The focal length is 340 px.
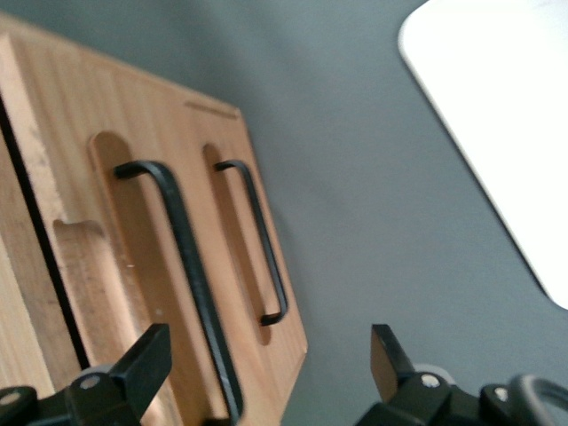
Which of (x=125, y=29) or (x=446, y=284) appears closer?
(x=446, y=284)

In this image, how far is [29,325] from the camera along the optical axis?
6.02 inches

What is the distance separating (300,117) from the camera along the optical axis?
0.438m

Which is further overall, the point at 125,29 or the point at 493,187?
the point at 125,29

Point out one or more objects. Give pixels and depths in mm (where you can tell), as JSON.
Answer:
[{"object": "raised wooden strip", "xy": [89, 293], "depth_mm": 168}, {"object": "black wire handle", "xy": [191, 257]}]

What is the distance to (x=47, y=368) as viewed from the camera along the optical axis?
0.154 metres

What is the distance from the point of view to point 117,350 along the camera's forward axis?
17.5cm

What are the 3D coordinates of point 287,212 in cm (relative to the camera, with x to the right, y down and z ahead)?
(0.0, -0.1, 46.1)

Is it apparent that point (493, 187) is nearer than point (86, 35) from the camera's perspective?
Yes

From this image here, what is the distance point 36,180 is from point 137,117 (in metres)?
0.087

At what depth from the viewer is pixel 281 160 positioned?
0.453 m

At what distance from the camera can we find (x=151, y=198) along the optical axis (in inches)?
8.33

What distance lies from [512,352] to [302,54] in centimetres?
44.6

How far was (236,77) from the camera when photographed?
45.2cm

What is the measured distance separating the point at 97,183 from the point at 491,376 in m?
0.479

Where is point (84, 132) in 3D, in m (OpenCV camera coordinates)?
(-0.106, -0.042, 0.178)

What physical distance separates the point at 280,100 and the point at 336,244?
20.1cm

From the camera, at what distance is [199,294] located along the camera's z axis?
0.199 metres
